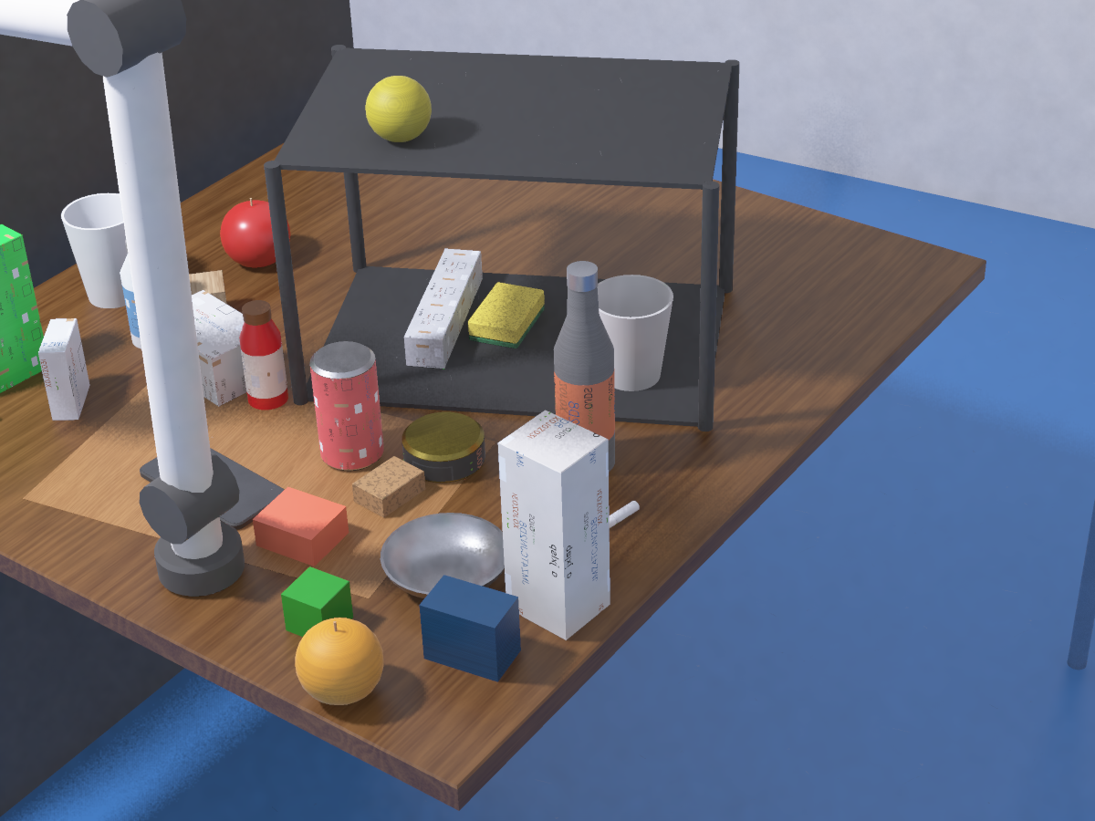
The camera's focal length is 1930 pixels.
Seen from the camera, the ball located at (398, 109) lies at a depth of 1.9 m.
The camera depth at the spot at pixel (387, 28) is 4.5 m.
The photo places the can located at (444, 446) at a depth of 2.0 m.
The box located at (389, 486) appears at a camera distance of 1.9 m.
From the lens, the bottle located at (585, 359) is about 1.9 m away.
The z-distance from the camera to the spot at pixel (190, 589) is 1.8 m.
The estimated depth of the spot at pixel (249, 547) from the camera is 1.9 m.
